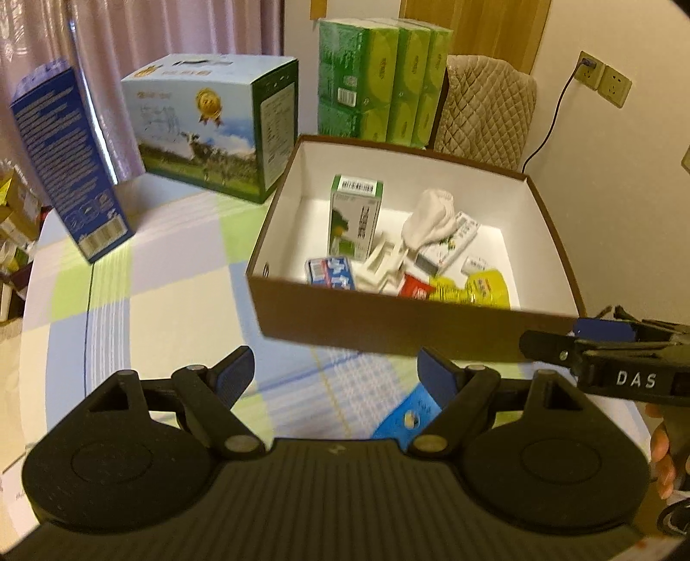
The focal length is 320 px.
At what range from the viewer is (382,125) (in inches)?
19.19

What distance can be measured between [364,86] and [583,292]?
0.886 meters

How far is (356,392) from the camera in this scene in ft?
1.067

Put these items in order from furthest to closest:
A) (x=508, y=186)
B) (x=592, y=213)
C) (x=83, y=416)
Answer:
(x=592, y=213)
(x=508, y=186)
(x=83, y=416)

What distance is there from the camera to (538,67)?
66.3cm

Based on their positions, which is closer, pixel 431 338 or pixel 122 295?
pixel 431 338

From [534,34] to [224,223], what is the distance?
0.949 meters

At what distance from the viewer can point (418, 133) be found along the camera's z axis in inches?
23.10

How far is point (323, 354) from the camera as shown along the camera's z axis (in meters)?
0.348

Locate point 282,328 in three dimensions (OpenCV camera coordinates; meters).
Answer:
(-0.057, 0.056, 0.327)

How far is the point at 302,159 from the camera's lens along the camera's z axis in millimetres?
437

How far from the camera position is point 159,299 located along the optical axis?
369mm

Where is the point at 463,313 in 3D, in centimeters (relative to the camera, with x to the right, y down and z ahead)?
(11.1, 3.5, 26.7)

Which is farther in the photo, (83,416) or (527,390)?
(527,390)

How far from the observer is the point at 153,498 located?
0.128 ft

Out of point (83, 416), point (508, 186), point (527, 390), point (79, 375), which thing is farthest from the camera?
point (508, 186)

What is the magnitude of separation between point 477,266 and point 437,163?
0.502 ft

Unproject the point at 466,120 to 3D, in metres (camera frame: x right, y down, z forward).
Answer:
(0.312, -0.371, 0.670)

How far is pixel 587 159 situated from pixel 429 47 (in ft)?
1.938

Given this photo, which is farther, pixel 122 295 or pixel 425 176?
pixel 425 176

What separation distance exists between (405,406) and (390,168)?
0.312 metres

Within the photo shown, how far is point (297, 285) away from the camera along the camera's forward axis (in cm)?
26.1

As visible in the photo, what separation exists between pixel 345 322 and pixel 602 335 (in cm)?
22.7
